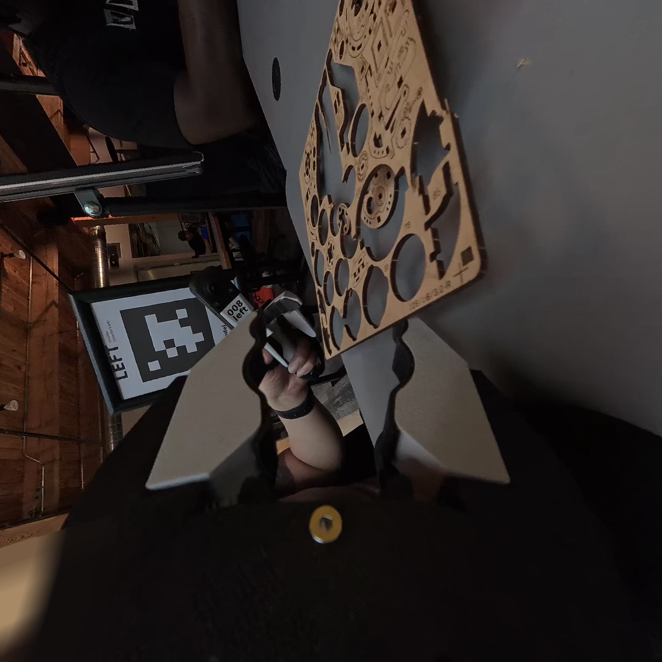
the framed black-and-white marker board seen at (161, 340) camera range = 57.4 centimetres
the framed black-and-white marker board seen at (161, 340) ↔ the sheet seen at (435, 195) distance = 62.0 centimetres
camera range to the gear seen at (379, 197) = 15.6 centimetres
